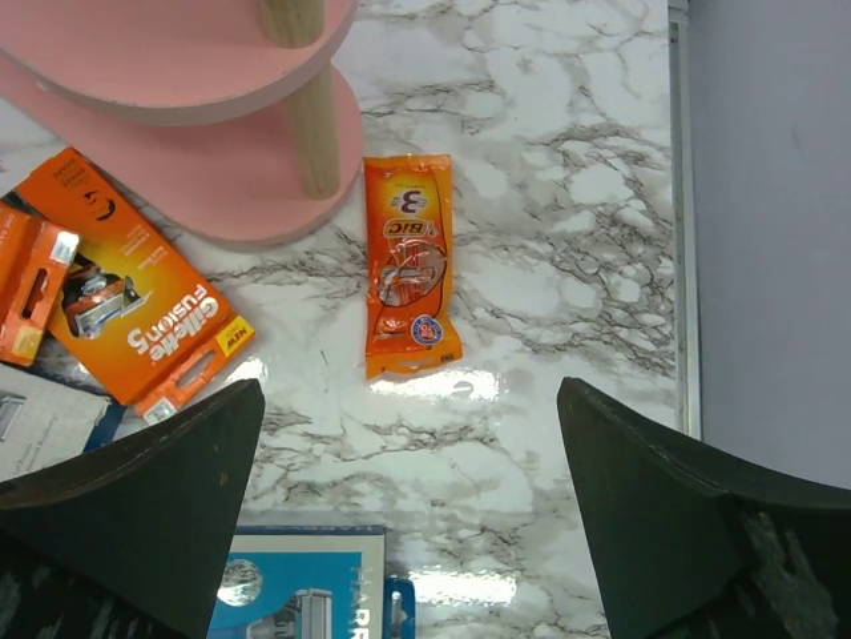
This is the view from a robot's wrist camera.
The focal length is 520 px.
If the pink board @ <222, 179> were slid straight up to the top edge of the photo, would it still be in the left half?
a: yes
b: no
a
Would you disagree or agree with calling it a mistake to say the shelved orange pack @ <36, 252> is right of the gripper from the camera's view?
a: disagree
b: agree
b
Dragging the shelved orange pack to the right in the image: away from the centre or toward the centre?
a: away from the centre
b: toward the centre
b
